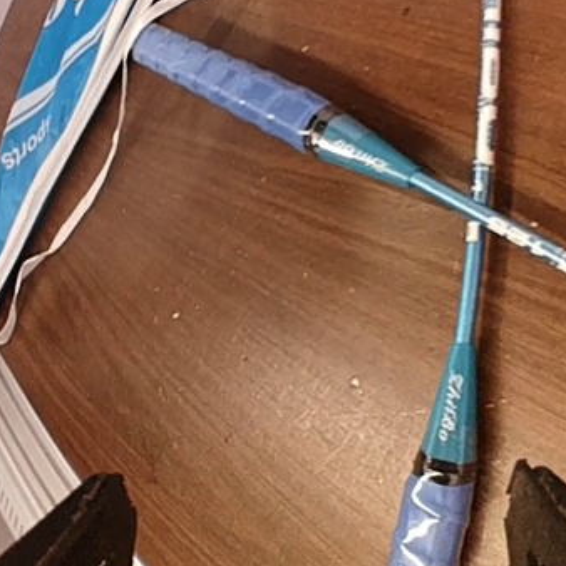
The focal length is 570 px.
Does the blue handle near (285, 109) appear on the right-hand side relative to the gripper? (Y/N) N
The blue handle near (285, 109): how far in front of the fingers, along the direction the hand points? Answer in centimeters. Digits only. 18.1
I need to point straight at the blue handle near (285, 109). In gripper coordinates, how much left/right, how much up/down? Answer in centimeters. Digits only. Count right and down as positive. [-1.3, -2.5]
